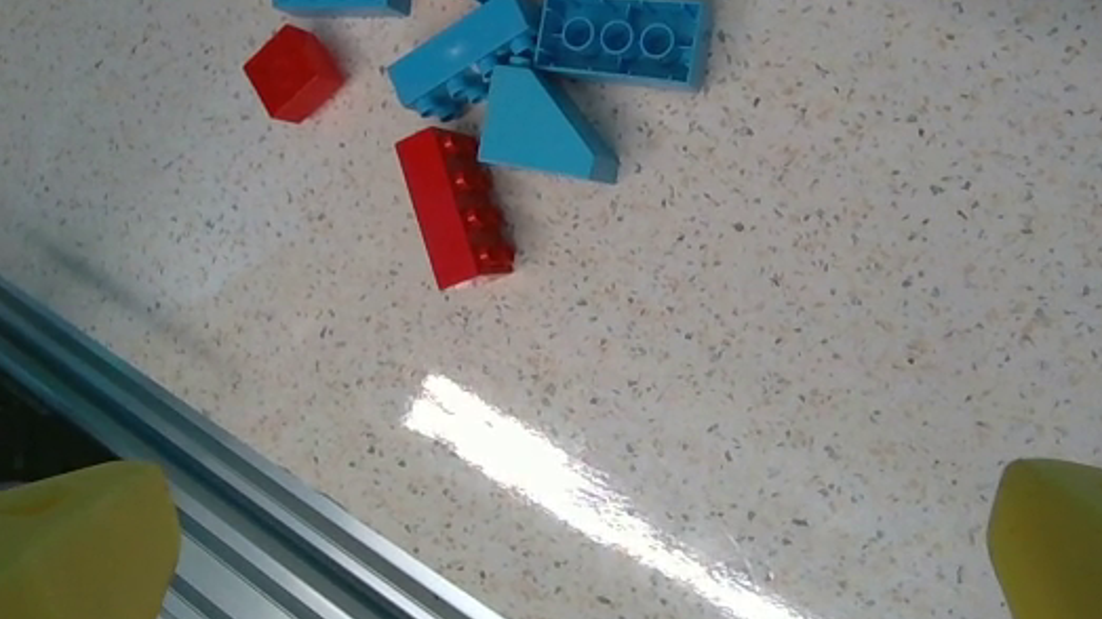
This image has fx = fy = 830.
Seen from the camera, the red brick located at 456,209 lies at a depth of 32 centimeters.
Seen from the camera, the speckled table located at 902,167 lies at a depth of 30 centimeters.
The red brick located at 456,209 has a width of 4 centimeters.
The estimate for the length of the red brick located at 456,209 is 6 centimeters.
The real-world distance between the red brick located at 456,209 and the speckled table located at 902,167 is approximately 17 centimeters.
